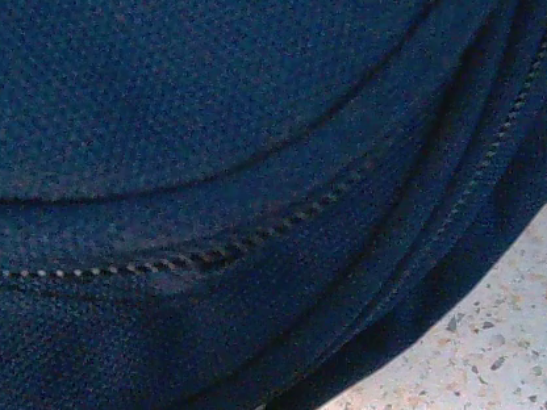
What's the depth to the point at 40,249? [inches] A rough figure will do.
Approximately 2 inches.
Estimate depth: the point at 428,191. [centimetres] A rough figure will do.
Approximately 8 centimetres.
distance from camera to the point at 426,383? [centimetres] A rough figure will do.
Approximately 14 centimetres.
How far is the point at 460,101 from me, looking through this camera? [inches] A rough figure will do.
Approximately 3 inches.
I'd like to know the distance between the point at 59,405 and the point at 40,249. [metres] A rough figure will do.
Approximately 0.02 metres.
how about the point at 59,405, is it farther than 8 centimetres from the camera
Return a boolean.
False
